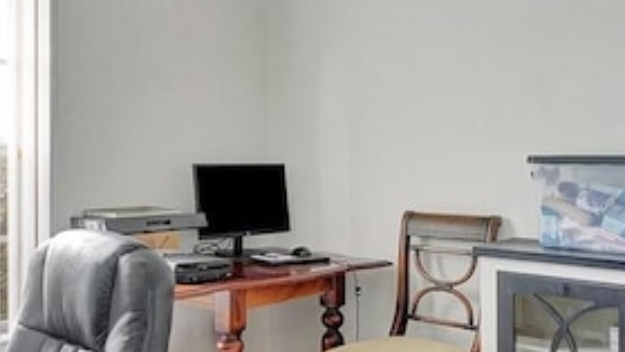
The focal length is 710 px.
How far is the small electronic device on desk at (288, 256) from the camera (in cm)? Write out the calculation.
Edges: (248, 259), (327, 255)
True size ≈ 37.1 cm
Size in the image = sqrt((327 - 248)^2 + (259 - 255)^2) = 79 px
Depth = focal length * true size / size in the image = 710 * 37.1 / 79 = 333.4 cm
